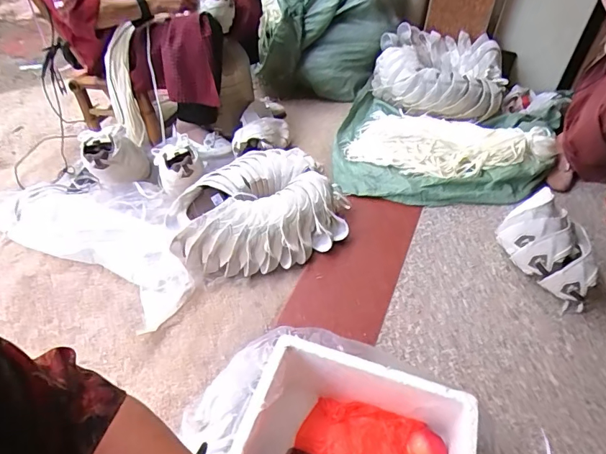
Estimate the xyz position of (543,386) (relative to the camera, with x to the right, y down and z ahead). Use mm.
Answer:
(482, 319, 919)

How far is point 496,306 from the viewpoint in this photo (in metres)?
1.05

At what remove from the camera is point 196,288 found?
1122 mm

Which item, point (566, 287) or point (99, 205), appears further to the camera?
point (99, 205)

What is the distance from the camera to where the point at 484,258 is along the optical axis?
1144mm

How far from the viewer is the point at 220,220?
1130 millimetres

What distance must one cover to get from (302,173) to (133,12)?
83.4 cm

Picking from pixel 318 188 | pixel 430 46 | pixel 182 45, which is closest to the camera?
pixel 318 188

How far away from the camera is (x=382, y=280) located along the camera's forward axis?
110.1 cm

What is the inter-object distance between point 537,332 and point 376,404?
430 mm

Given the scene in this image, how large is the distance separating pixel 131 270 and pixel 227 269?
247 millimetres

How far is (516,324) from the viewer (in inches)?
40.06

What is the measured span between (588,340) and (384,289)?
17.47 inches

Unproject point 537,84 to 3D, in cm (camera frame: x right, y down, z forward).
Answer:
(83.4, -50.8, 160.6)

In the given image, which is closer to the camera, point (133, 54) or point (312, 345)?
point (312, 345)

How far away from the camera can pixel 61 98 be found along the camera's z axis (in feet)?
6.55

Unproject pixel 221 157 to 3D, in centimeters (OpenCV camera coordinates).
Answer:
(-28.8, -24.4, 159.0)

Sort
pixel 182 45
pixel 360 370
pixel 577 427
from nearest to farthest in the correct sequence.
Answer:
pixel 360 370 < pixel 577 427 < pixel 182 45

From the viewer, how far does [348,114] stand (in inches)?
61.98

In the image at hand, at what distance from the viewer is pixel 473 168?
131.9cm

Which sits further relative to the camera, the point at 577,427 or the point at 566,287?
the point at 566,287

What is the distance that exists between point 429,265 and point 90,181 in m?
1.11

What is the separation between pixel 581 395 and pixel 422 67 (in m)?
1.00
